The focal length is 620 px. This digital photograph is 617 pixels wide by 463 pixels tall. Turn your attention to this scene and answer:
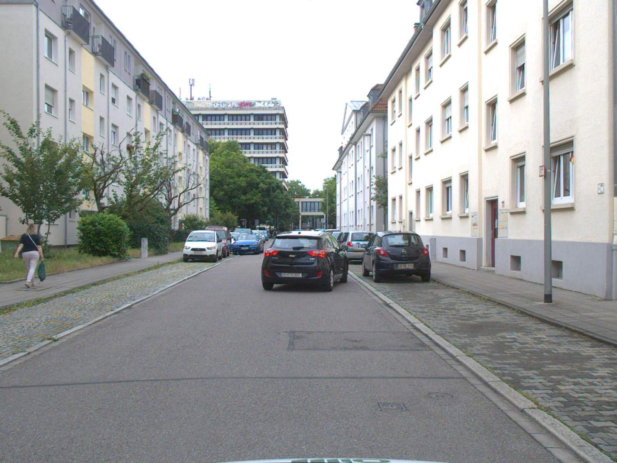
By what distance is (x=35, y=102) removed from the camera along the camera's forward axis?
101 ft

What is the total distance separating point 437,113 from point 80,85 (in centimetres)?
2227

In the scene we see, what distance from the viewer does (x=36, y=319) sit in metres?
11.3

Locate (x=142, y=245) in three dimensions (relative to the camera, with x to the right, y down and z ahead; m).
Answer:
(-8.38, 0.65, 31.45)

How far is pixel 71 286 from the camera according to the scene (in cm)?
1696

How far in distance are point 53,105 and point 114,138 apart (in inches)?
470

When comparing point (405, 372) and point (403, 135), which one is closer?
point (405, 372)

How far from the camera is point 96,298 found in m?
14.7

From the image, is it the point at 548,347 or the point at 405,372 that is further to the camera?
the point at 548,347

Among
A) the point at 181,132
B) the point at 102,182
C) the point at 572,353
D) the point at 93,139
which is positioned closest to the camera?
the point at 572,353

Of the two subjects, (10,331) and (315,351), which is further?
(10,331)

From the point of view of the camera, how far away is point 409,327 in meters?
9.75

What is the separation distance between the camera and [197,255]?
100ft

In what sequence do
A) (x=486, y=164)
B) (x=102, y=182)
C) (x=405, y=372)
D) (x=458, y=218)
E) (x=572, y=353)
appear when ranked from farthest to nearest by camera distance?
(x=102, y=182) → (x=458, y=218) → (x=486, y=164) → (x=572, y=353) → (x=405, y=372)

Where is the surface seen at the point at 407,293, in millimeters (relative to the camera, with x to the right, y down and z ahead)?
(2378, 1412, 15024)

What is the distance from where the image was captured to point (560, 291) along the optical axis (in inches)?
535

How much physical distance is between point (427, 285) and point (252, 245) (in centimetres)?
2513

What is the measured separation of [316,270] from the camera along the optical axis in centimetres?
1480

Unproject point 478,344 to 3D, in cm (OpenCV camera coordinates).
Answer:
(230, 145, 844)

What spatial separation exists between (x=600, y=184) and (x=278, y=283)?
25.3ft

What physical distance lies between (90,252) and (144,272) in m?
5.94

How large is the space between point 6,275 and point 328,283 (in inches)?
360

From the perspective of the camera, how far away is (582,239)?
13600 millimetres
